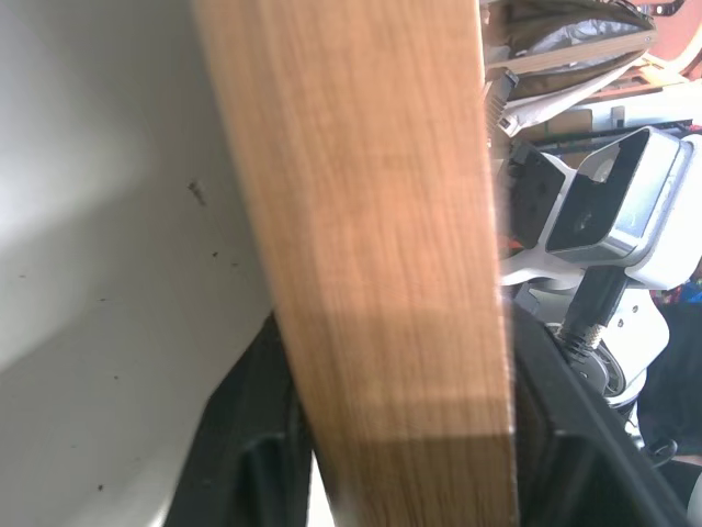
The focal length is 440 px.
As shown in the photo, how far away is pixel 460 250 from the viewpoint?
0.187 feet

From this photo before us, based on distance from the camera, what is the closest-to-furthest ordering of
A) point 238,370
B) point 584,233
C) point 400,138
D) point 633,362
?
point 400,138
point 238,370
point 584,233
point 633,362

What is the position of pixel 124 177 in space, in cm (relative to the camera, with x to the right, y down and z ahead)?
(-4.6, -1.8, 8.9)

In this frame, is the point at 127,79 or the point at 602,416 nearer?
the point at 602,416

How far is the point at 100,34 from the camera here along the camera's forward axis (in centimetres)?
8.4

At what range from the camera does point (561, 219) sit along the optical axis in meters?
0.161

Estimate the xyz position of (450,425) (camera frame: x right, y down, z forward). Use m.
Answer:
(0.014, 0.023, 0.061)

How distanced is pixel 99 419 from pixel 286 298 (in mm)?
53

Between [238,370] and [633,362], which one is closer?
[238,370]

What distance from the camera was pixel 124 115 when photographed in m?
0.089

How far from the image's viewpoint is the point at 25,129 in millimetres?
74

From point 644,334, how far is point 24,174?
0.869 ft

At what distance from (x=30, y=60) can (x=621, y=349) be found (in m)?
0.257

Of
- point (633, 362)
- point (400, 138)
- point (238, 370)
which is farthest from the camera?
point (633, 362)

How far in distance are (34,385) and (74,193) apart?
0.114 ft

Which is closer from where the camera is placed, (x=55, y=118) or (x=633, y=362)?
(x=55, y=118)

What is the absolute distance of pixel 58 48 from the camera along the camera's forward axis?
0.256ft

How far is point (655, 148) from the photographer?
134mm

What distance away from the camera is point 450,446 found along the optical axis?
0.203ft

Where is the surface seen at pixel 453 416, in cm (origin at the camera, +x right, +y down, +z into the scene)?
(1.5, 2.1, 6.1)

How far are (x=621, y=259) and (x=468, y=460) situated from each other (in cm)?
12.6

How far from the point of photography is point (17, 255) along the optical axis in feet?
0.238
